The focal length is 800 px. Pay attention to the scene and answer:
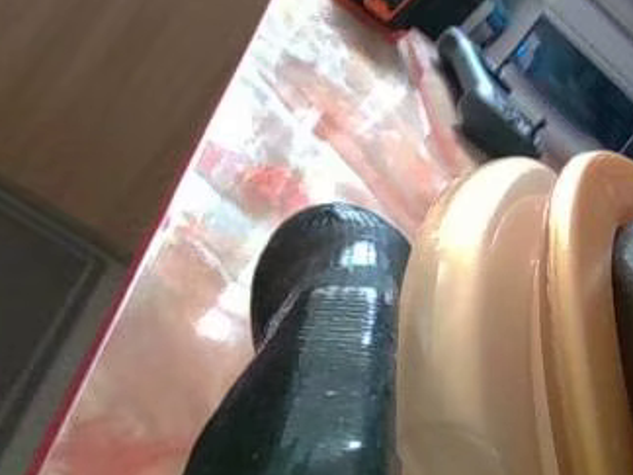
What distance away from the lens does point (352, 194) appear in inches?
16.09

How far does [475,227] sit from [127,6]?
100.9cm

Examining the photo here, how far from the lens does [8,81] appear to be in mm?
1074

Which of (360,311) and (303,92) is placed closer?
(360,311)

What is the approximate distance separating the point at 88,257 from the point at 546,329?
1174 millimetres

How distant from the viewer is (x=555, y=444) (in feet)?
0.208

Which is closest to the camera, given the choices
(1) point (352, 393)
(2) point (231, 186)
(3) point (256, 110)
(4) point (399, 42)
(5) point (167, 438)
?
(1) point (352, 393)

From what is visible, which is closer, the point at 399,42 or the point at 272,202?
the point at 272,202

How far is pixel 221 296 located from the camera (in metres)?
0.283

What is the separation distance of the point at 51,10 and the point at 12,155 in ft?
0.695

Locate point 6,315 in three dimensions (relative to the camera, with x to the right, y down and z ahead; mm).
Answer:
(-367, 93, 1038)

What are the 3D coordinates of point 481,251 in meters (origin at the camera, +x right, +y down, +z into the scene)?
(0.016, 0.001, 0.077)

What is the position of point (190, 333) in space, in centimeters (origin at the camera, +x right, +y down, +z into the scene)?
(-3.8, 3.0, 26.0)

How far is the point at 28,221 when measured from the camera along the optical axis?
3.847ft

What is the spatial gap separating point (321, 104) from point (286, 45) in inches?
2.17

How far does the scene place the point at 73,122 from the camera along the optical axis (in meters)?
1.101

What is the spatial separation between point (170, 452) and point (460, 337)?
16.8cm

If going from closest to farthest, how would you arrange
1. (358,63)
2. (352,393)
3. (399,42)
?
1. (352,393)
2. (358,63)
3. (399,42)

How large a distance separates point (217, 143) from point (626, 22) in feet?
2.464

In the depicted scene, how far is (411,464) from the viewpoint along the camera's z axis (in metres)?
0.066

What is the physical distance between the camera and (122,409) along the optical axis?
0.222 meters

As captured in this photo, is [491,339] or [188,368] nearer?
[491,339]

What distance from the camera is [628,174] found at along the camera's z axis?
3.88 inches
